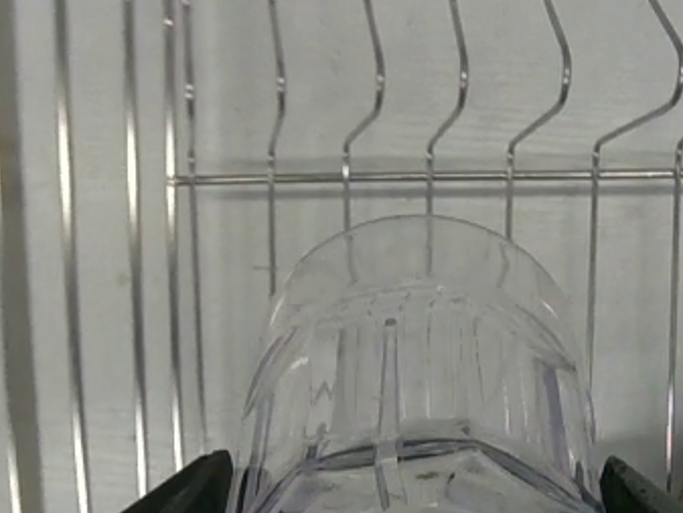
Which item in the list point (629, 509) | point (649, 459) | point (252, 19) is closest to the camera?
point (629, 509)

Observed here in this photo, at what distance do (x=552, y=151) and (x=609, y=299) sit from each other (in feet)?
0.206

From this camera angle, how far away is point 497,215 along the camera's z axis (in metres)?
0.318

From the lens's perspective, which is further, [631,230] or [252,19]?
[252,19]

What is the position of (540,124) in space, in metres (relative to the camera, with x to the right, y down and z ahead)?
(0.078, -0.052, 0.315)

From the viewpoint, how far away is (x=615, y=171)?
0.309m

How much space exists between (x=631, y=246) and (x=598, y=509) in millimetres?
206

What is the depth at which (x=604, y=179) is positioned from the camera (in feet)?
1.019

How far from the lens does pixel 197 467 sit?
13.7cm

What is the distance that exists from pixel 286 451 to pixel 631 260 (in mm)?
224

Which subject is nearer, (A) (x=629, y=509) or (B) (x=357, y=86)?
(A) (x=629, y=509)

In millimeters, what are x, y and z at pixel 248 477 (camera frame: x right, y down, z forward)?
(-15, 35, 127)

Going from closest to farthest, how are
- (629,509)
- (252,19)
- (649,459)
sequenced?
(629,509), (649,459), (252,19)

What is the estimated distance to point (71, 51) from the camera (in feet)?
1.163

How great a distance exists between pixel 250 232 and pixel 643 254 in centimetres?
16.0

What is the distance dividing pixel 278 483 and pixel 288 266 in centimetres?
21.8

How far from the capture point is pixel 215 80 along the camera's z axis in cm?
34.2

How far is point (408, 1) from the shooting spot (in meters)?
0.326

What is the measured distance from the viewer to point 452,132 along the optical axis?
322 millimetres

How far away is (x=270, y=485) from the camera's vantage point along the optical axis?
0.120m

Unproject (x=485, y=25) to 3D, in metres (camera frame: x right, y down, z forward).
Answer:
(0.057, -0.090, 0.320)
